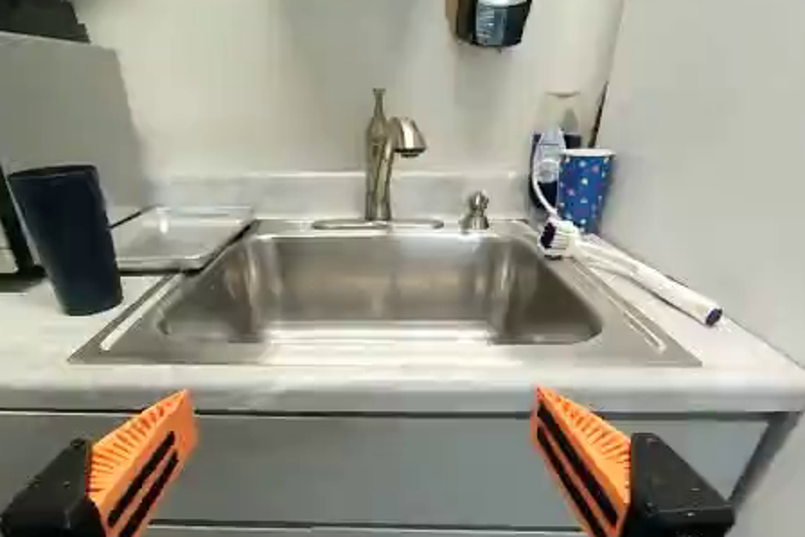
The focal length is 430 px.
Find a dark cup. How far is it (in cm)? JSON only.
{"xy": [61, 198], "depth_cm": 46.6}
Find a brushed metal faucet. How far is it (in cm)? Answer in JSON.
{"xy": [398, 135], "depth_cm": 61.7}
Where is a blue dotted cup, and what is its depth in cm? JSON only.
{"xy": [584, 171], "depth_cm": 74.2}
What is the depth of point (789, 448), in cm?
41.3
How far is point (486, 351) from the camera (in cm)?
44.6
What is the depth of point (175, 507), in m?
0.47
